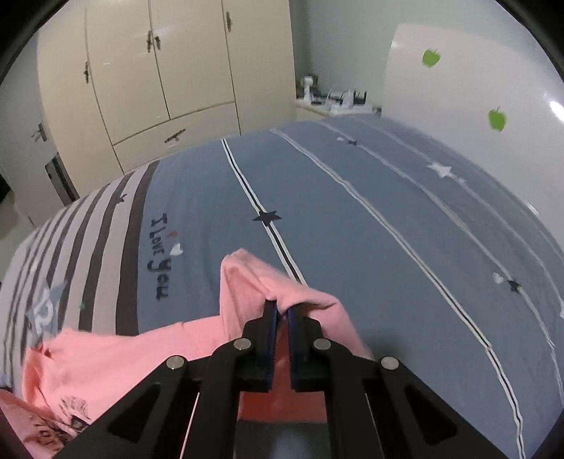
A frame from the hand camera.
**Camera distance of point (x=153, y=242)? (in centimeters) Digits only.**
31.7

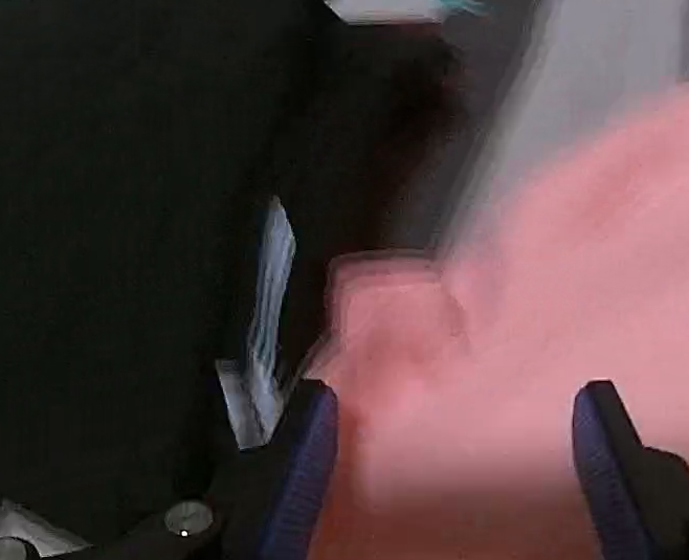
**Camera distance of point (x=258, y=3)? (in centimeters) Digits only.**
19.7

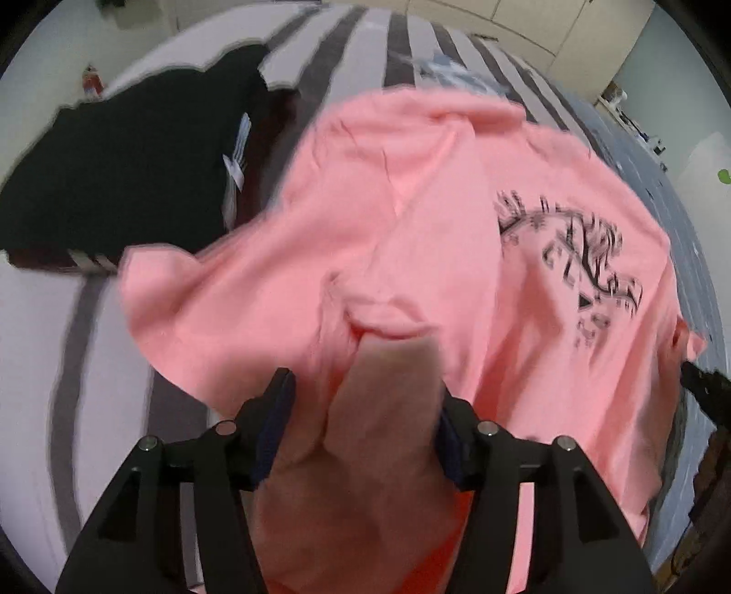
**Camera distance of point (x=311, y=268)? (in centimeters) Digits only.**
15.7

